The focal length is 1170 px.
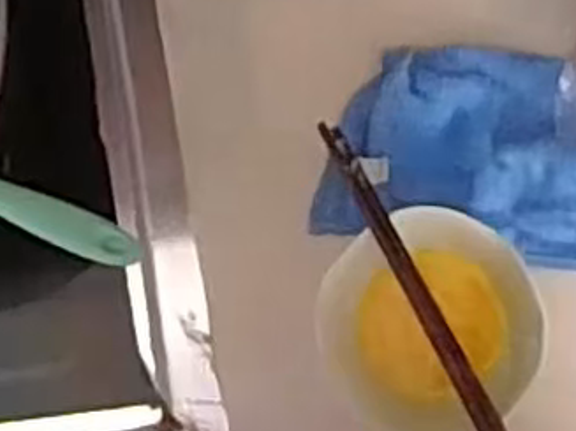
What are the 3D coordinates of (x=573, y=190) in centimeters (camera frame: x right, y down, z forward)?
(15.9, -1.4, 65.2)

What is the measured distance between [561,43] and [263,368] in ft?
0.843

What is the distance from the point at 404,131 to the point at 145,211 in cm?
16.4

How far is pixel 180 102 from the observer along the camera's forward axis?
0.715 m

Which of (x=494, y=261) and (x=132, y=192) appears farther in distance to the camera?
(x=132, y=192)

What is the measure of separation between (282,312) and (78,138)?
162 mm

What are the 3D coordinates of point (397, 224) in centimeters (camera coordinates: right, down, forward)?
(5.9, 0.5, 63.7)

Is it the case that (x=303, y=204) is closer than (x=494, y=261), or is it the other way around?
(x=494, y=261)

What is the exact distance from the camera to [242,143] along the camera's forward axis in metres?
0.710

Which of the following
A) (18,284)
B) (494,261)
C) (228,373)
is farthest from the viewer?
(18,284)

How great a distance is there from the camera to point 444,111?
66.6 centimetres

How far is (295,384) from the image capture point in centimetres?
68.8

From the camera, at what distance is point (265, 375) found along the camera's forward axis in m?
0.693

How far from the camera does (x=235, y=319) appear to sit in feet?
2.297

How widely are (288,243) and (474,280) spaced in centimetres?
12.6

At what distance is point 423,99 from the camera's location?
2.180ft

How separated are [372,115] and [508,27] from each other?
3.68 inches

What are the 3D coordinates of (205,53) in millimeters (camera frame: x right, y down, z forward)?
(-50, -99, 716)

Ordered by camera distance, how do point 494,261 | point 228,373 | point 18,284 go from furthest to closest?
point 18,284, point 228,373, point 494,261

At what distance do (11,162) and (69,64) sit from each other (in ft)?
0.227

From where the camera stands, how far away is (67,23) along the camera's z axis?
71.0cm

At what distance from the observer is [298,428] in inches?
26.94

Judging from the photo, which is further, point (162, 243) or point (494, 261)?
point (162, 243)
